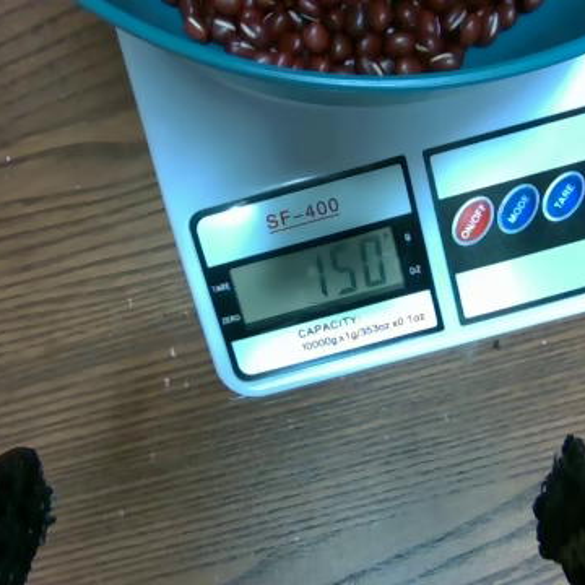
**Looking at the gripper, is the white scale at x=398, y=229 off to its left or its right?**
Right.

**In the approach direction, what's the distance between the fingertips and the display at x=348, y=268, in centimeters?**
8.1 cm.

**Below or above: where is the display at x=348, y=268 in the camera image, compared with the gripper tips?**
Above.

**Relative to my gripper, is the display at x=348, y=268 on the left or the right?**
Right.

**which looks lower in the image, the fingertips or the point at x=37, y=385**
The fingertips.

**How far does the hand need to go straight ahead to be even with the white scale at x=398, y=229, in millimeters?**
84 mm.

